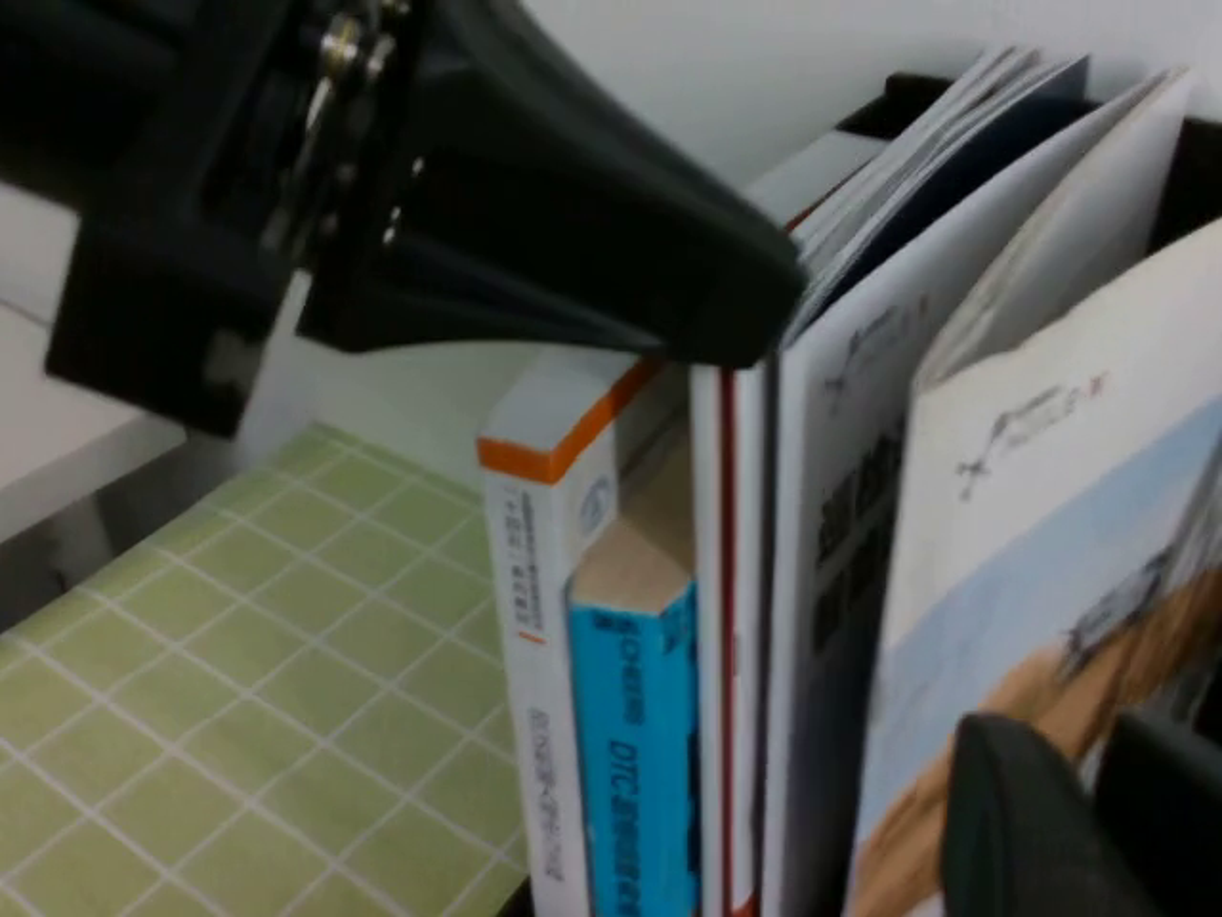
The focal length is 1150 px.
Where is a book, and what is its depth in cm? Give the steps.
Position in the image: (634, 581)
Edges: (574, 679), (696, 677)
Apparent span = √((696 - 574)² + (679 - 677)²) = 122 px
True span ≈ 2.6 cm
Distance = focal length · true span / apparent span = 1150 · 2.6 / 122 = 24.5 cm
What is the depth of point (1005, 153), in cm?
30.3
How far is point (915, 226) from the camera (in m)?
0.266
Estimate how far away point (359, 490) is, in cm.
61.7
